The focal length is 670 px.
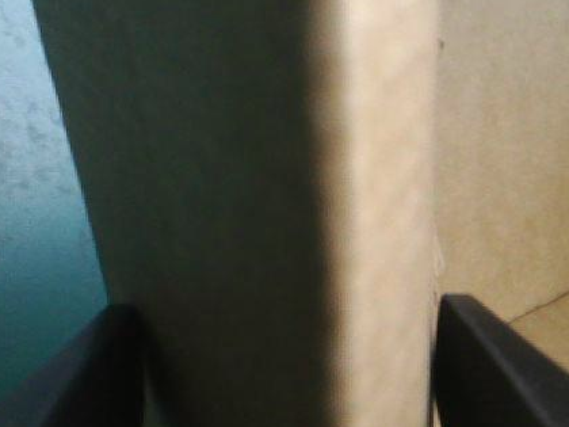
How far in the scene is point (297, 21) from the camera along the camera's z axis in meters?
0.060

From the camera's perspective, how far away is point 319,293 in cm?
7.2

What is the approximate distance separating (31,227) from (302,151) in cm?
30.1

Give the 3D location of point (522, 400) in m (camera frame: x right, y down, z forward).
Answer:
(0.029, 0.023, 0.084)

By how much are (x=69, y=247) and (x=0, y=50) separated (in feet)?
0.358

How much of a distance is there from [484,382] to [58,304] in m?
0.279

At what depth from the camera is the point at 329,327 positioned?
0.074m

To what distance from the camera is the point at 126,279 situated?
0.378 feet

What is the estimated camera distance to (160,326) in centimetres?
11.0

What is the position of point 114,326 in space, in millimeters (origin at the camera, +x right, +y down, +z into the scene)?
(-26, 17, 106)

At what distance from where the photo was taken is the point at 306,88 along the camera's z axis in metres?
0.062

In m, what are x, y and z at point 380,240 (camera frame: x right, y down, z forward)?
(0.010, 0.003, 0.072)

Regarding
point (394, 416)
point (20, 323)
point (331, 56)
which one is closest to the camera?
point (331, 56)

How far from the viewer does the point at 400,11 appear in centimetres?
6.3

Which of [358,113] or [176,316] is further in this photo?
[176,316]

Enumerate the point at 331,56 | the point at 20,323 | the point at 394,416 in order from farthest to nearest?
the point at 20,323 > the point at 394,416 > the point at 331,56

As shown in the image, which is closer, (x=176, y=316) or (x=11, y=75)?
(x=176, y=316)

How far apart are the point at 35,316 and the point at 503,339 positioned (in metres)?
0.277

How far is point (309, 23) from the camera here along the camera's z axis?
0.196 feet

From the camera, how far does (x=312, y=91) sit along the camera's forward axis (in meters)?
0.062
